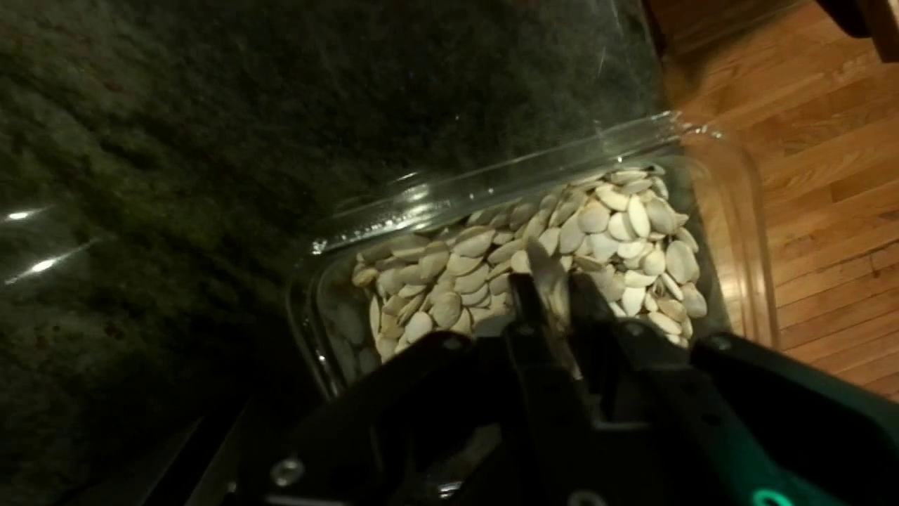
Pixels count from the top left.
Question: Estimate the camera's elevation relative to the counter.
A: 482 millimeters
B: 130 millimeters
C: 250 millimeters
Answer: C: 250 millimeters

